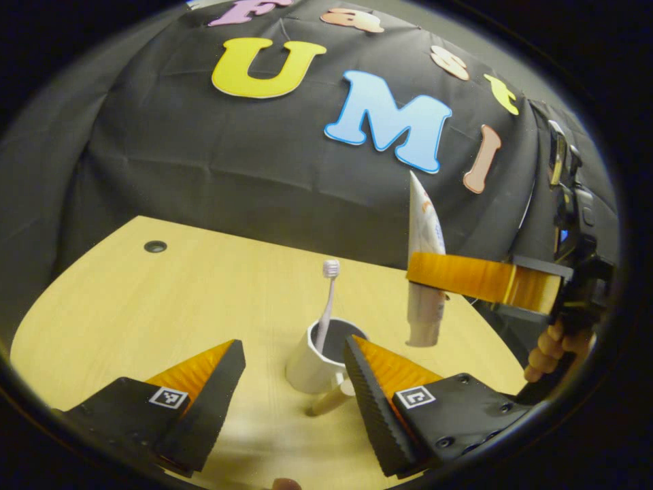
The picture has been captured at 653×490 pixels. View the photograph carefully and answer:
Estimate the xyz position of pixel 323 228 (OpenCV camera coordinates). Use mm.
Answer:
(-9, -58, 661)

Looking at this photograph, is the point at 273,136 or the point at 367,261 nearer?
the point at 273,136

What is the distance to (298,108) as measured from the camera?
0.470 meters

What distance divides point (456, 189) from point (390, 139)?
31.6 cm

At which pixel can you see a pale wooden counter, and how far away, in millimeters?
(141, 306), 237 millimeters

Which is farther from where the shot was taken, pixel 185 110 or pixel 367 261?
pixel 367 261

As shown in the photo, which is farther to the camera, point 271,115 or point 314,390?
point 271,115

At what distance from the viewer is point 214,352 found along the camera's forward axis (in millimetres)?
104

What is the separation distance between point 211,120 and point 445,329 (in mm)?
896

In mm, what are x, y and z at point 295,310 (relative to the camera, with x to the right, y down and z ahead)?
(-55, 140, 389)

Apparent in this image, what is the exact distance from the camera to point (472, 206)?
2.155 ft

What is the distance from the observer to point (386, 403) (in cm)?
6.7

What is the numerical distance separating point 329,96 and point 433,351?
2.471 ft

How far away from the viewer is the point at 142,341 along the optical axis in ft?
0.611

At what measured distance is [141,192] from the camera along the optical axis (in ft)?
1.534

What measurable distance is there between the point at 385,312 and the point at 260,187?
490 mm

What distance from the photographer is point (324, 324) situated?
0.223 meters

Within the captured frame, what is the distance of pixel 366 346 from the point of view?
12.9 cm
